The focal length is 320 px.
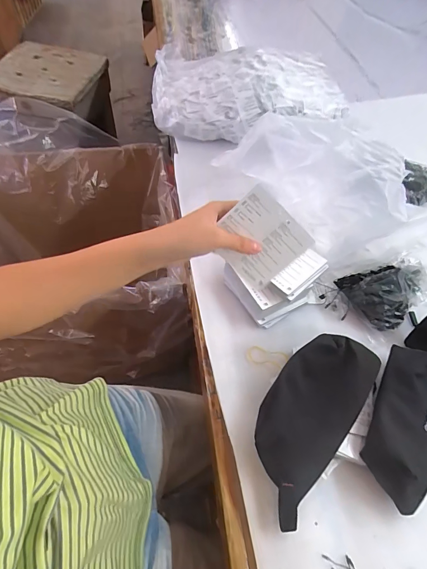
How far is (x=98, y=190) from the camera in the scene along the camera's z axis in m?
0.931

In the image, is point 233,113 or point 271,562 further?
point 233,113

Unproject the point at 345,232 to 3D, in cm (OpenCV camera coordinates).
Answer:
(18.9, -7.5, 46.3)

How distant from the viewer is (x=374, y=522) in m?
0.360

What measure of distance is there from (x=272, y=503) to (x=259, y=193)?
1.097 feet

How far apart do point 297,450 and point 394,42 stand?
4.637ft

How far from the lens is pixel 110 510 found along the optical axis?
32.0 cm

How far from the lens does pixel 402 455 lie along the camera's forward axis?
33.5 cm

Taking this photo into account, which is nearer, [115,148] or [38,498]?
[38,498]

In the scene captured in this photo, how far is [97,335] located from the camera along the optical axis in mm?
723

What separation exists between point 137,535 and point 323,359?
0.935 feet

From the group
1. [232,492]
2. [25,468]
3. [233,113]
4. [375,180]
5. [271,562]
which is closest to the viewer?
[25,468]

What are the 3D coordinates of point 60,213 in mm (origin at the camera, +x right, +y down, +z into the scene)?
(-438, -202, 926)

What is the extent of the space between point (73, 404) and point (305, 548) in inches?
11.69

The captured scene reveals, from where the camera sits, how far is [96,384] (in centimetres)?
42.3

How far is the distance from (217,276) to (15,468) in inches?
13.03

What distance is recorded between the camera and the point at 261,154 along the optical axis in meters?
0.581

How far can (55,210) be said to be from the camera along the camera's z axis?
91.6 centimetres

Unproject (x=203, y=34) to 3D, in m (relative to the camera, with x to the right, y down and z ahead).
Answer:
(-0.031, -0.784, 1.014)

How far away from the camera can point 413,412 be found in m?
0.367

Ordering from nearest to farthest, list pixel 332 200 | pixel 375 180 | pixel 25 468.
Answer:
pixel 25 468 → pixel 375 180 → pixel 332 200

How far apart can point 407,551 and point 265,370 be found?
0.777 ft
